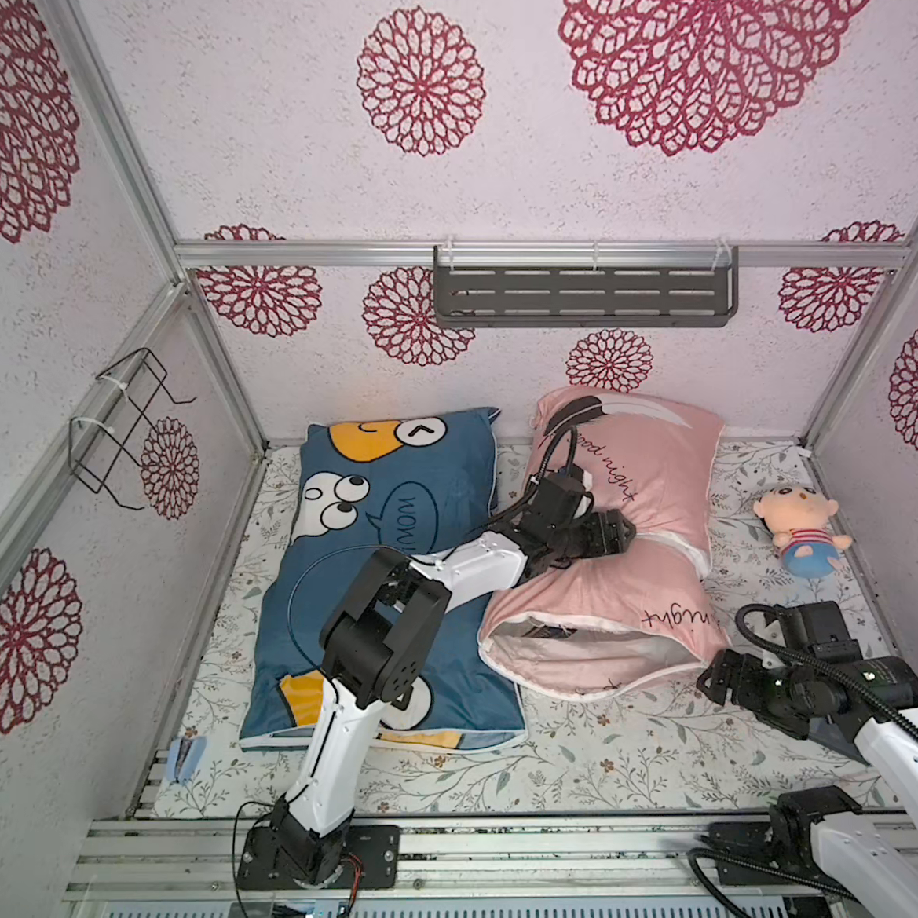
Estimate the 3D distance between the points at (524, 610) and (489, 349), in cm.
52.7
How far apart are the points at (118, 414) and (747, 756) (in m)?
1.01
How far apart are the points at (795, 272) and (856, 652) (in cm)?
68.1
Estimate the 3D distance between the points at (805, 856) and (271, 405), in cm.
116.2
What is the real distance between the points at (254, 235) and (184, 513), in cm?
47.9
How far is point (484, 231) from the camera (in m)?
0.94
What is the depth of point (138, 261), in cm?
89.5
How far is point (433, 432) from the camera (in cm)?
112.1
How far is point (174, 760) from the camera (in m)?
0.81
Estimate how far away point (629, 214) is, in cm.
91.9
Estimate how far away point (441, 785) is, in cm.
81.8
